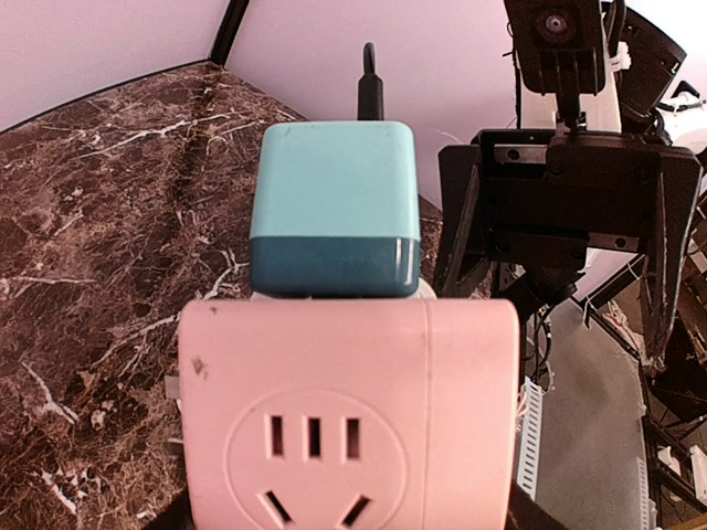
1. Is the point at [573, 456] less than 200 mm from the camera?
nope
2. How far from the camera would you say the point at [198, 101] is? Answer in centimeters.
56.6
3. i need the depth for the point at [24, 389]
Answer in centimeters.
21.7
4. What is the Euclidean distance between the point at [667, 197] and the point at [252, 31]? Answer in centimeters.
82.8
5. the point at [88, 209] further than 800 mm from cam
nope
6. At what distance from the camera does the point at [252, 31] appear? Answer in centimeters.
69.6
